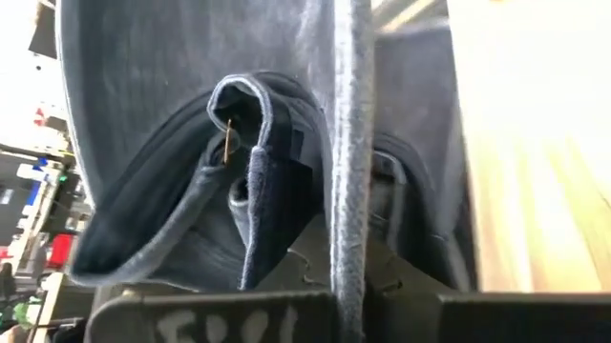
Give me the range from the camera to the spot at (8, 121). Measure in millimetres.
It's roughly 2207 millimetres from the lens.
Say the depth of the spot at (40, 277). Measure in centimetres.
Close to 217.5 centimetres.
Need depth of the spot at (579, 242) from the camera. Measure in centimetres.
It's about 17.9 centimetres away.
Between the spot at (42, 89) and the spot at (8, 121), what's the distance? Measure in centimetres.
Just about 32.6 centimetres.
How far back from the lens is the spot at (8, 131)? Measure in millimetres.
2198 millimetres, roughly.
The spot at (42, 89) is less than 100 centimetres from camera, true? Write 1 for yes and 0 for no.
0
